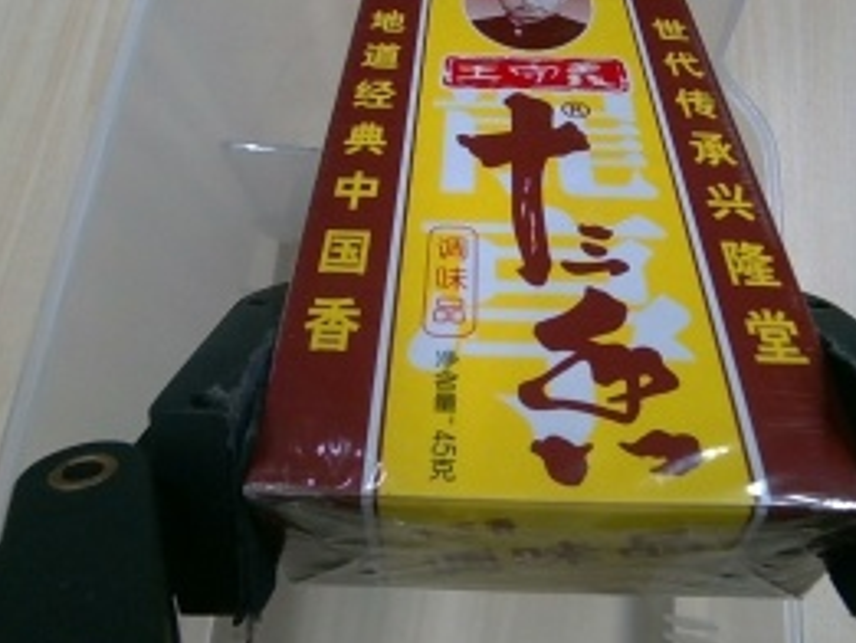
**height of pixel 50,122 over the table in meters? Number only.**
0.000

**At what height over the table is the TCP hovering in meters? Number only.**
0.100

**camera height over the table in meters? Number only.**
0.211

